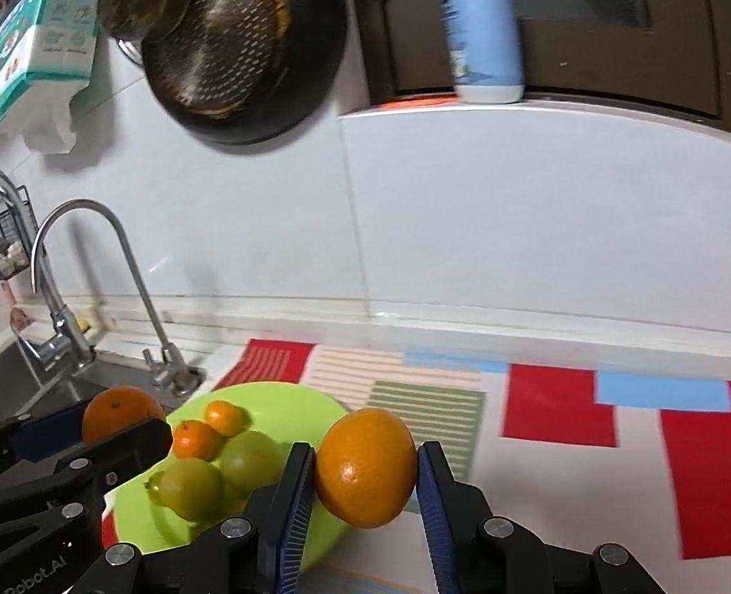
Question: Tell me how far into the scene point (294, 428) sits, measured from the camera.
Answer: 32.6 cm.

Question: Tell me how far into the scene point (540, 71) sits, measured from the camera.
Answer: 30.0 cm.

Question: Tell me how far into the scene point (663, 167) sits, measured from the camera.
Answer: 24.2 cm.

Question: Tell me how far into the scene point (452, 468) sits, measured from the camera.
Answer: 27.6 cm.

